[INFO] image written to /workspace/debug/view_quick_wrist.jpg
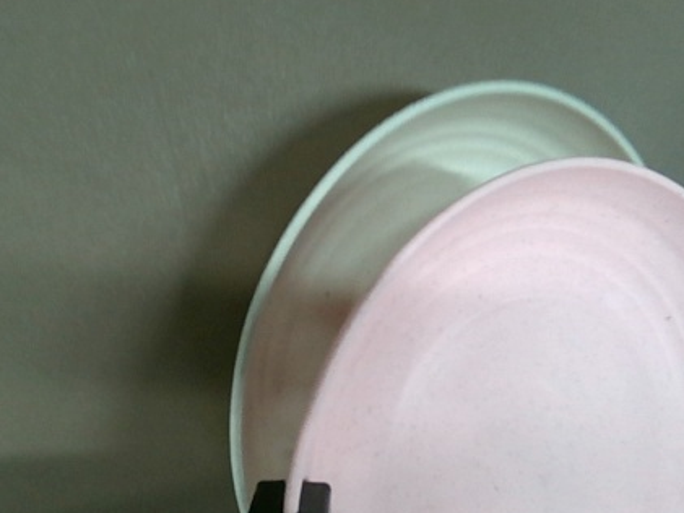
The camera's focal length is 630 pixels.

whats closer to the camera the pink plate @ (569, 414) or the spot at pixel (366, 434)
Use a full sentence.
Between the pink plate @ (569, 414) and the spot at pixel (366, 434), the one more in the foreground is the spot at pixel (366, 434).
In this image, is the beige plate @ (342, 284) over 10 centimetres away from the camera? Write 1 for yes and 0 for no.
1
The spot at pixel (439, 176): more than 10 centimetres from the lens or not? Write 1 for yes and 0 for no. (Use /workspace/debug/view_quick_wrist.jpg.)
1
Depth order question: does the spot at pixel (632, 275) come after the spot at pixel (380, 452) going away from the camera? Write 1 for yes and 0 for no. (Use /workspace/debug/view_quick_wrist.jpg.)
1
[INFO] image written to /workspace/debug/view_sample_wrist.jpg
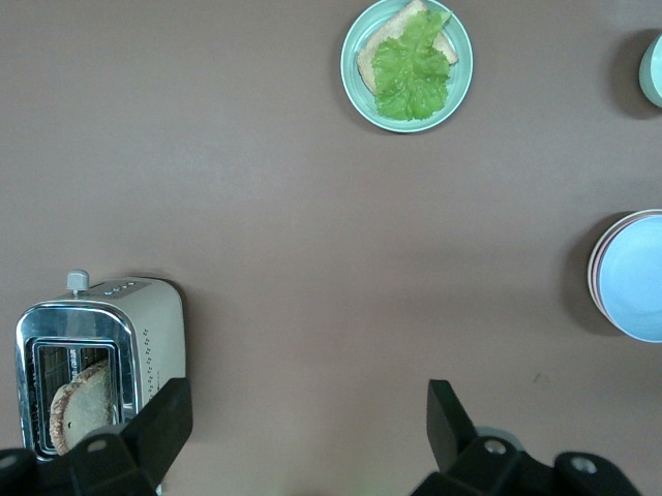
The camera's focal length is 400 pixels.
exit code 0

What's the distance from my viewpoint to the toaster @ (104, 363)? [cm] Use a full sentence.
Measured from the camera, the toaster @ (104, 363) is 52.4 centimetres away.
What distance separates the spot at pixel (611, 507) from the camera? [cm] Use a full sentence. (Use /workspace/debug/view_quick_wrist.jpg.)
The camera's distance to the spot at pixel (611, 507) comes out to 21.1 centimetres.
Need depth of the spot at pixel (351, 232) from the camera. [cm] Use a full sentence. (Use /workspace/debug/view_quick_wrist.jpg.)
The depth of the spot at pixel (351, 232) is 19.3 centimetres.
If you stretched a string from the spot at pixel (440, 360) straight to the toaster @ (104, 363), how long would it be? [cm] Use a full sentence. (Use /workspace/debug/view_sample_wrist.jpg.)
The real-world distance between the spot at pixel (440, 360) and the toaster @ (104, 363) is approximately 50.9 centimetres.
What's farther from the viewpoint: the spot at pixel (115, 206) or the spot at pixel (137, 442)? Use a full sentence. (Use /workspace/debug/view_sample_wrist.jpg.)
From the camera's viewpoint, the farther of the spot at pixel (115, 206) and the spot at pixel (137, 442) is the spot at pixel (115, 206).
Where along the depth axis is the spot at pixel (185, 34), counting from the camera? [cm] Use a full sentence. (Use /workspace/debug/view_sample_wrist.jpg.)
The camera is separated from the spot at pixel (185, 34) by 61.4 centimetres.
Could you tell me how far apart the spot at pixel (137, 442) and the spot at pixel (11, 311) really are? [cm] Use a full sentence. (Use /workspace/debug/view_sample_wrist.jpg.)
A string stretched from the spot at pixel (137, 442) to the spot at pixel (11, 311) would measure 74.2 centimetres.
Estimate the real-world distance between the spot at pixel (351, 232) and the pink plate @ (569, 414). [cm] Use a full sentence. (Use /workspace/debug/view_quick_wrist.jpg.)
Going straight from the spot at pixel (351, 232) to the pink plate @ (569, 414) covers 9.2 centimetres.
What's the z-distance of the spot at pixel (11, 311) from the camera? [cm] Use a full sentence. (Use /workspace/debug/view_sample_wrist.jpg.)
The camera sees the spot at pixel (11, 311) at a depth of 67.1 centimetres.
